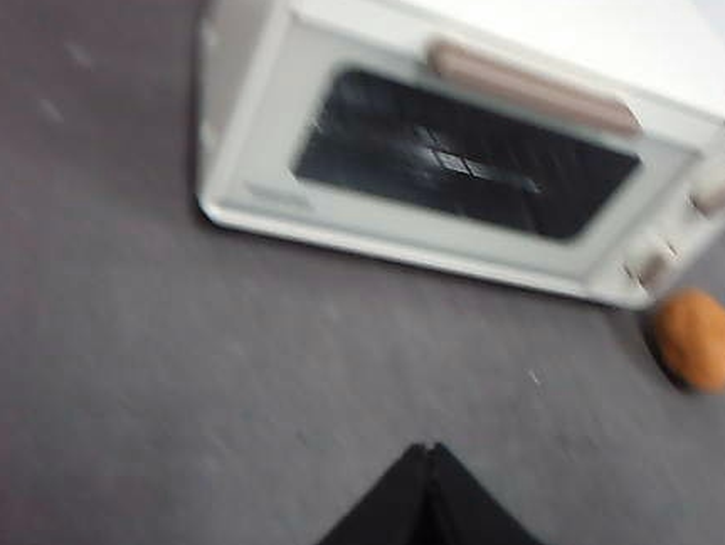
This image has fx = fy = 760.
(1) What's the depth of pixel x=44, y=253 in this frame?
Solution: 17.2 inches.
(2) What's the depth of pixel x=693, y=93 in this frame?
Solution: 18.8 inches.
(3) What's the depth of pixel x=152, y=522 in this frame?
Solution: 14.1 inches.
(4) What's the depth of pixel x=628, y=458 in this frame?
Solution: 20.5 inches.
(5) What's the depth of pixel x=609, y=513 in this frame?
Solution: 18.8 inches.
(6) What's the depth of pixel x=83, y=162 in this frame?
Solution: 19.5 inches.
